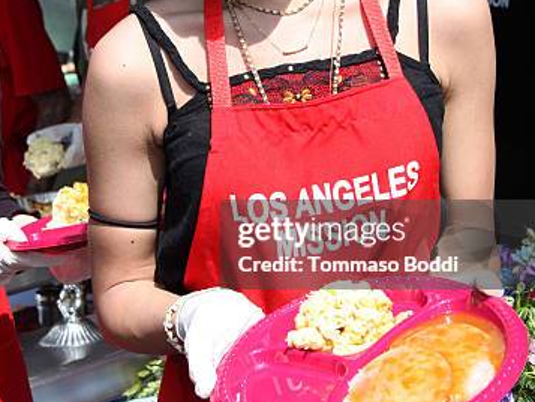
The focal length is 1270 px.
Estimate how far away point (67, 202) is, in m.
2.415
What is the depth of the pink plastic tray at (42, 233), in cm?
197.4
